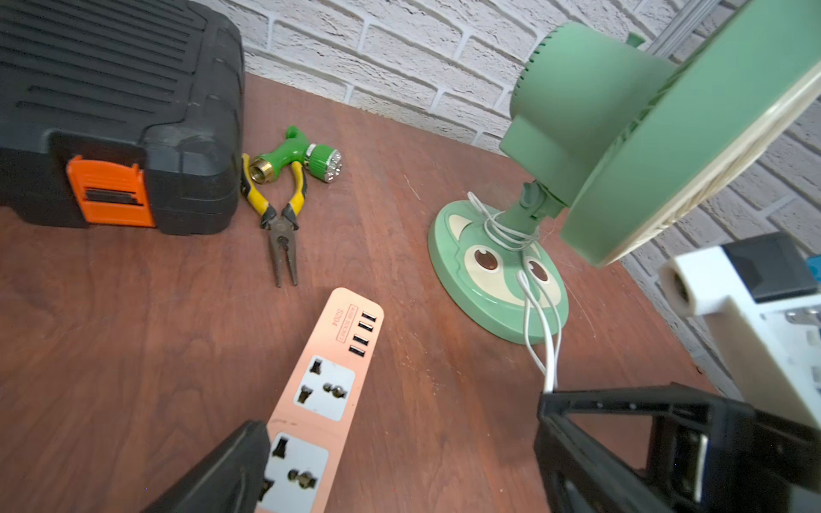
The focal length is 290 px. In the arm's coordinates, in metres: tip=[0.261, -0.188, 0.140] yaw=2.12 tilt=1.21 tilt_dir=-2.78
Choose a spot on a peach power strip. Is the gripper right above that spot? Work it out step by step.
Peach power strip: pixel (309, 424)
Where the gripper would land: (328, 463)
Error right in the picture: about -0.015 m
Error up in the picture: about 0.018 m
Picture right, in the arm's axes = (cos(yaw), sin(yaw)) = (cos(2.12), sin(2.12)) = (-0.522, 0.853)
Picture up, in the arm's axes = (-sin(yaw), cos(yaw)) = (-0.853, -0.522)
Move = error right * picture right + error up * picture up = -0.015 * (-0.522, 0.853) + 0.018 * (-0.853, -0.522) = (-0.008, -0.022) m
Target = tip + move = (0.261, -0.188) + (-0.008, -0.022) = (0.253, -0.210) m
Distance to move = sqrt((-0.008)^2 + (-0.022)^2) = 0.023 m
Lined up (within 0.02 m)? 0.023 >= 0.02, so no
